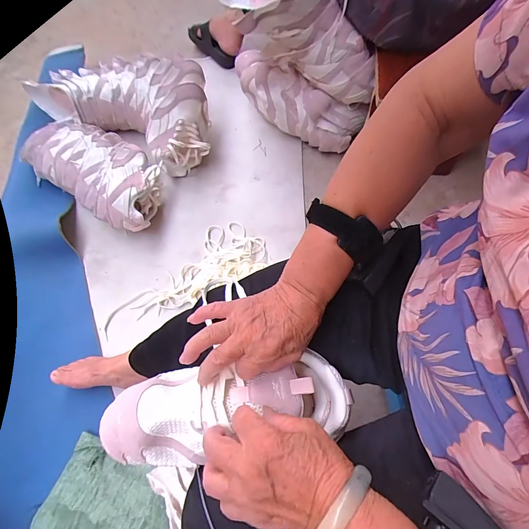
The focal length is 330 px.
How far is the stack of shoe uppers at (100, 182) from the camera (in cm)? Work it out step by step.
Endpoints: (34, 132), (155, 215)
Real size ≈ 35.5 cm
Size in the image = √((155 − 34)² + (215 − 132)²) = 147 px
Distance = focal length × real size / size in the image = 330 × 35.5 / 147 = 79.7 cm
